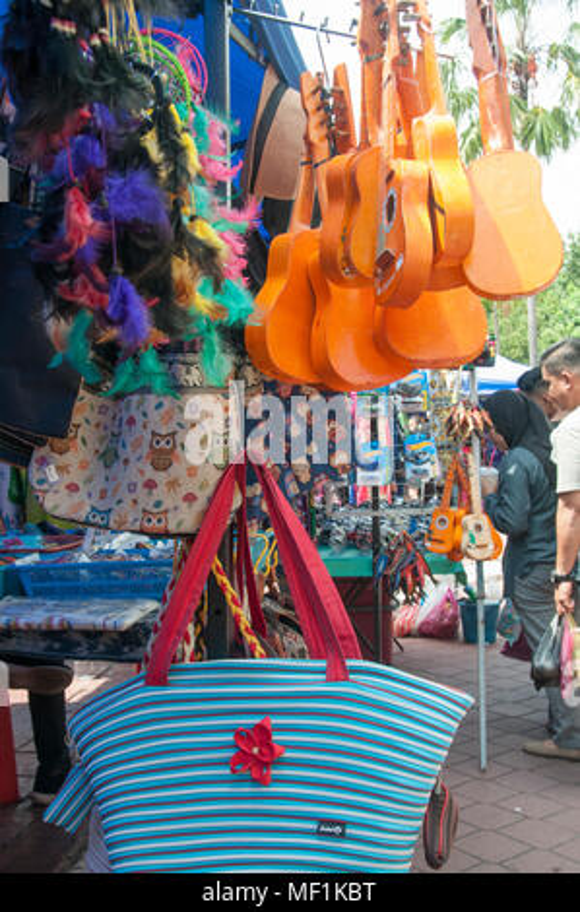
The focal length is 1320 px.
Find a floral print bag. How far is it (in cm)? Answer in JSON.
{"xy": [144, 455], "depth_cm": 186.3}
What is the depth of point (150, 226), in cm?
170.7
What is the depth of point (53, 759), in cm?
300.2
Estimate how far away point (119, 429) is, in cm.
191.2
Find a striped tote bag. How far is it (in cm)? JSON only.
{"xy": [262, 742], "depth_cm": 167.4}
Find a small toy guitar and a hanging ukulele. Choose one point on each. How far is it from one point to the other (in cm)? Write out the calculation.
Small toy guitar: pixel (288, 293), depth ≈ 208.8 cm
Hanging ukulele: pixel (344, 315), depth ≈ 209.0 cm
Difference in the image plane ≈ 9.5 cm
Depth difference = 209.0 - 208.8 = 0.2 cm
Straight-line distance = √(difference in the image plane² + depth difference²) = √(9.5² + 0.2²) = 9.5 cm
